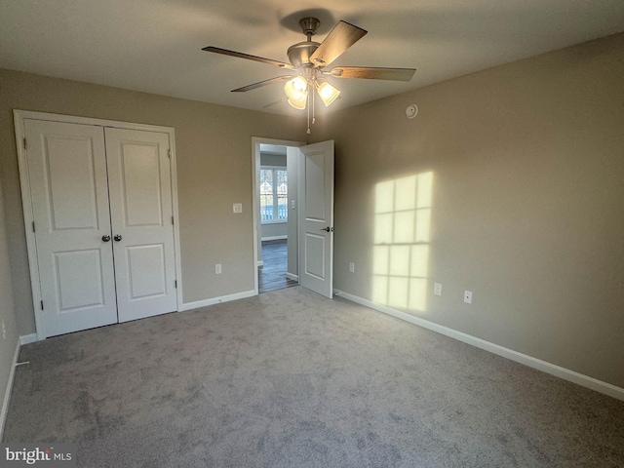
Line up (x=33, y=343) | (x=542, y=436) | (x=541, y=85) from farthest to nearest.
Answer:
(x=33, y=343), (x=541, y=85), (x=542, y=436)

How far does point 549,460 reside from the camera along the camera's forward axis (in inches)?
65.5

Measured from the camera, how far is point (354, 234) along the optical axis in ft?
13.0

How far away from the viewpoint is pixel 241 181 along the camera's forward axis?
13.2 feet

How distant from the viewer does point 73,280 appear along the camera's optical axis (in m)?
3.10

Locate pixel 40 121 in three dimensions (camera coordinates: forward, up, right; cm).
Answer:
(281, 100, -240)

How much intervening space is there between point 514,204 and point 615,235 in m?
0.65

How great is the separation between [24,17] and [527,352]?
4151mm

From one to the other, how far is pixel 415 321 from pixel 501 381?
1.08 meters

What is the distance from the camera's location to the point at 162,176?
11.4ft

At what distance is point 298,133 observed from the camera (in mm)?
4480

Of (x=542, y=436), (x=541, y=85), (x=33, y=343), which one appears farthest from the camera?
(x=33, y=343)

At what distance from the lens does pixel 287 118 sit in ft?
14.2

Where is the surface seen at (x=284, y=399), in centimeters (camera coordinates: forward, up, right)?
(215, -112, -19)

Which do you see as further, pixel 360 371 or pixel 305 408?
pixel 360 371

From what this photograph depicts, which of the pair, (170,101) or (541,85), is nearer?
(541,85)

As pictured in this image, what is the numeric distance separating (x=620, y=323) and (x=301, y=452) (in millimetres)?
2253

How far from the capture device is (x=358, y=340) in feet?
9.81

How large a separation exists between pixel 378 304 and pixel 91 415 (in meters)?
2.83

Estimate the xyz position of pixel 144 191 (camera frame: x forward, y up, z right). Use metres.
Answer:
(3.37, 0.45, -1.77)

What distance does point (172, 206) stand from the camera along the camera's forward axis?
3547 millimetres

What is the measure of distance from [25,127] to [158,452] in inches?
113

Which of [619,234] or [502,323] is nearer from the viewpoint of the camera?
[619,234]
